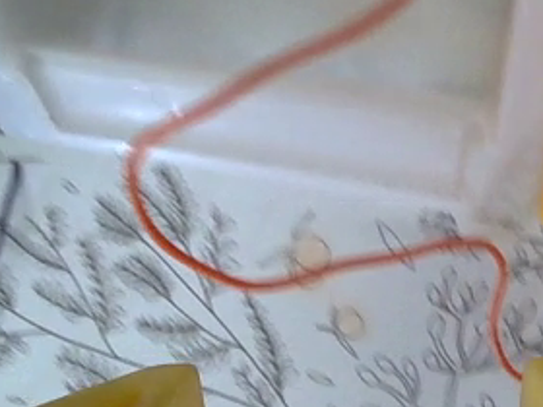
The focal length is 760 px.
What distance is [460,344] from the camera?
18.6 cm

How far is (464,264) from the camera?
0.603 feet

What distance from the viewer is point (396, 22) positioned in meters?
0.181

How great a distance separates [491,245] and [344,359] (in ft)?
0.153

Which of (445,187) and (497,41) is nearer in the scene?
(445,187)

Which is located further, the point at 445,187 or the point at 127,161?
the point at 127,161

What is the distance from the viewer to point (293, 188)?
0.639 ft

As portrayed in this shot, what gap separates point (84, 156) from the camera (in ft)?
0.692

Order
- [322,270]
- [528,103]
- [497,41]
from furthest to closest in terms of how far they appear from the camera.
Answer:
[322,270], [497,41], [528,103]

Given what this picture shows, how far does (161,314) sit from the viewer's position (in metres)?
0.208

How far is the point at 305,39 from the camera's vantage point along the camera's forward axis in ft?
0.618

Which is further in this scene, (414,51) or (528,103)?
(414,51)

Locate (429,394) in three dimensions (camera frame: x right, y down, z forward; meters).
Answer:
(0.039, 0.046, 0.189)

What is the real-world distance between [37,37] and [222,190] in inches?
2.39

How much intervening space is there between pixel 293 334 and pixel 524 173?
0.276 feet

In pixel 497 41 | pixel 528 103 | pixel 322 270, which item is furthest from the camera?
pixel 322 270

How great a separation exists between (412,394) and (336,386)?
19 mm

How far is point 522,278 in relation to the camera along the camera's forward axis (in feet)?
0.591

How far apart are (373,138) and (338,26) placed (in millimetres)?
51

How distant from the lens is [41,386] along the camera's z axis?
0.220 meters

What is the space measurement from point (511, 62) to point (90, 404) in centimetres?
7.9

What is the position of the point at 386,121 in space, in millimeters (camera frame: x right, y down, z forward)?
(22, -16, 142)

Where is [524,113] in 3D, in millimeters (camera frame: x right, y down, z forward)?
(43, -15, 123)
